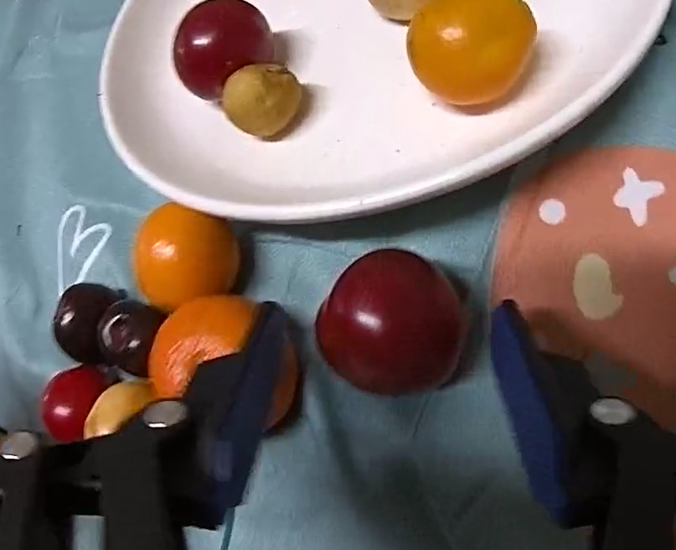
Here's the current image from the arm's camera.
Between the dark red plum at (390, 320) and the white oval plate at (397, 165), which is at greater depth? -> The white oval plate.
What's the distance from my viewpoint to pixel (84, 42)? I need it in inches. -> Approximately 11.4 inches.
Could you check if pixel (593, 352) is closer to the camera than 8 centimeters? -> Nope.
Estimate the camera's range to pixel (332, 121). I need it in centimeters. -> Approximately 18.2 centimeters.
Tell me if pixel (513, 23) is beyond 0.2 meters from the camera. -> Nope.
